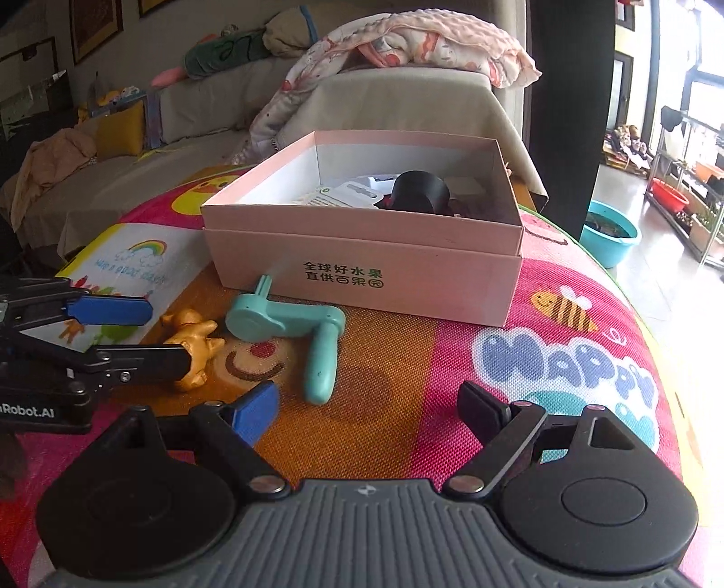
Input: What is the depth value of the surface at (170, 368)?
Output: 5.7 inches
Input: How far is the surface at (438, 383) from where the picture was taken?
Output: 6.6 inches
Input: Say whether the surface at (380, 110) is located less than 10 inches from the camera that shot this.
Output: no
Input: Tell me the distance between the camera and the surface at (226, 172).
Output: 17.6 inches
Input: Depth of the surface at (354, 341) from the viewer?
Output: 7.6 inches
